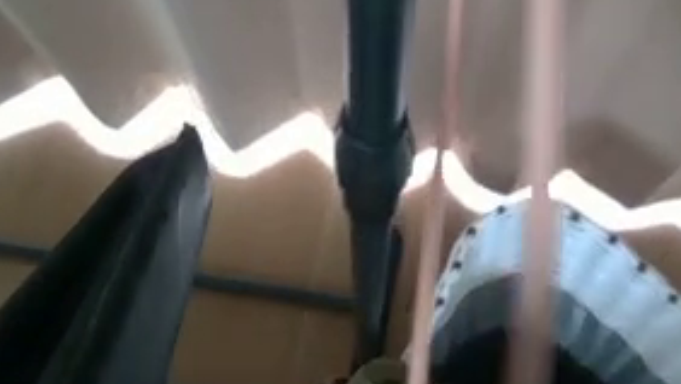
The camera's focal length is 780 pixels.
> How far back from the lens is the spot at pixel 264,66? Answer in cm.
97.9 cm
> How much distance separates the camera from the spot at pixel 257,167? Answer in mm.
1084 mm
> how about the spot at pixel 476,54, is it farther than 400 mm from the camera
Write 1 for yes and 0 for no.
1
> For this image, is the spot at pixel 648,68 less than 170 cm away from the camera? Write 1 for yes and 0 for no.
1
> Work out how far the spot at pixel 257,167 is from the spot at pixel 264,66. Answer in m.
0.161 m
